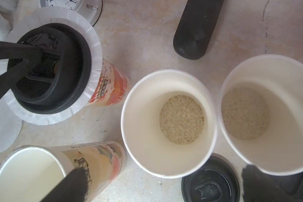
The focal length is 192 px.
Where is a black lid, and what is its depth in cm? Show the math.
Position in the image: (63, 72)
Opposite edges: (46, 114), (58, 23)
Span in pixels = sqrt((58 - 46)**2 + (114 - 23)**2) = 92 px
Real span ~ 8.9 cm
Distance from the camera = focal length * real span / span in pixels = 192 * 8.9 / 92 = 18.6 cm
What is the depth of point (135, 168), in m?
0.337
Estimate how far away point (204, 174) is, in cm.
29.8
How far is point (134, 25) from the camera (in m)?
0.390
